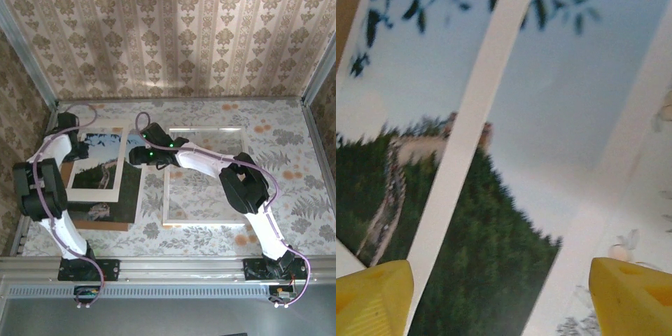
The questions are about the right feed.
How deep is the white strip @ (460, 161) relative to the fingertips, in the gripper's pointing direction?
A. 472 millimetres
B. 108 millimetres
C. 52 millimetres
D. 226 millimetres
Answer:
B
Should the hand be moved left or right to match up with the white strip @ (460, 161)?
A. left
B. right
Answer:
A
